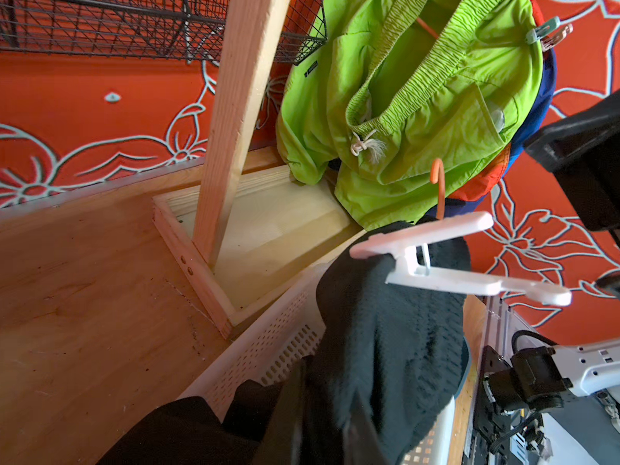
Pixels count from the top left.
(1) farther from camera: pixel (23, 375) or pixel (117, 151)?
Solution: pixel (117, 151)
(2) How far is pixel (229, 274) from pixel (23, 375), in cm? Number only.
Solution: 24.2
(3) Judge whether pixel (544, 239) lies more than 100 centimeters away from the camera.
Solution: no
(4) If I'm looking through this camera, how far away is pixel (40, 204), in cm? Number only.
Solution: 40.3
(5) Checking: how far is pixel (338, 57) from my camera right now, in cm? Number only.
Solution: 46.3
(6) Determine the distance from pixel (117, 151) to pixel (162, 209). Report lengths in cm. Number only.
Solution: 14.3
